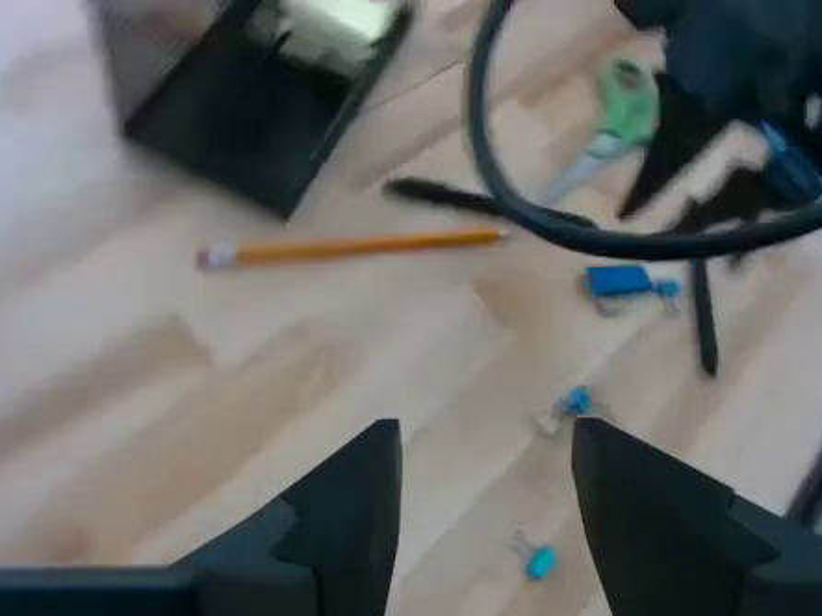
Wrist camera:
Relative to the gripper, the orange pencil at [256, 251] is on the left.
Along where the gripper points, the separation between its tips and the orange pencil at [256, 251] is 9.0 inches.
